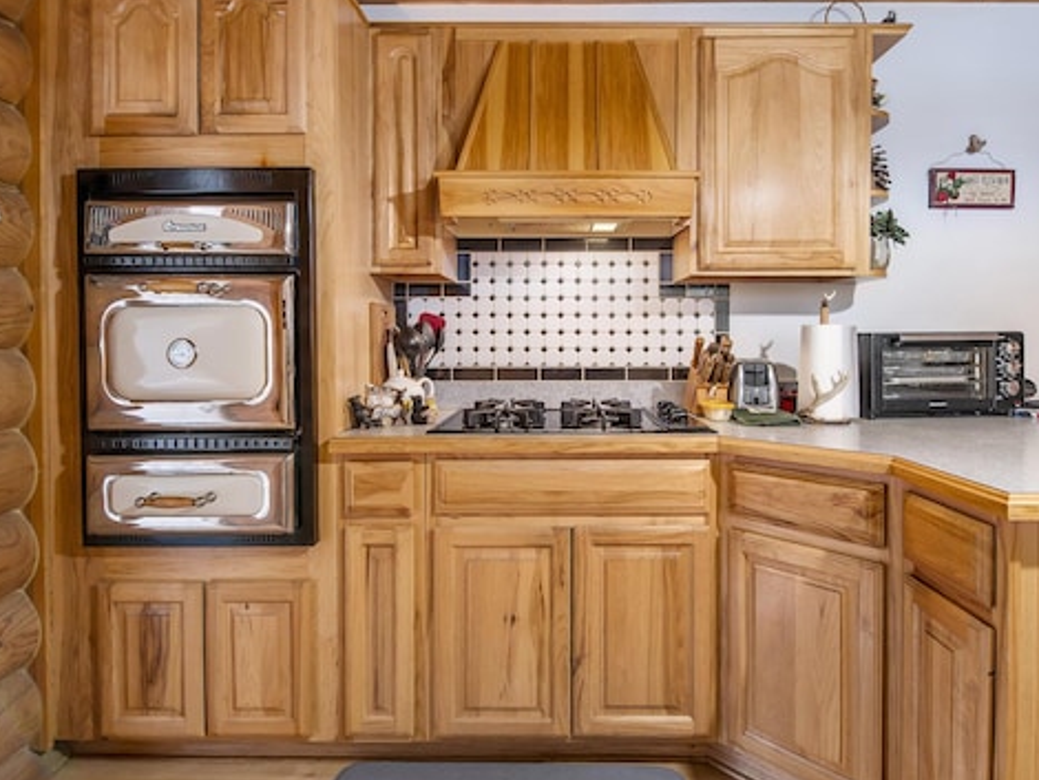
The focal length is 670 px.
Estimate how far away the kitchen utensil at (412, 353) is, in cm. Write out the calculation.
Edge pixels: (415, 324), (415, 377)
Actual size: about 19.4 cm
Size in pixels = 377 - 324 = 53 px
Distance = focal length * actual size / size in pixels = 670 * 19.4 / 53 = 245.2 cm
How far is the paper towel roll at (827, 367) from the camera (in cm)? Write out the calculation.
Edge pixels: (828, 323), (827, 423)
Actual size: about 33.0 cm
Size in pixels = sqrt((828 - 827)^2 + (423 - 323)^2) = 100 px
Distance = focal length * actual size / size in pixels = 670 * 33.0 / 100 = 221.1 cm
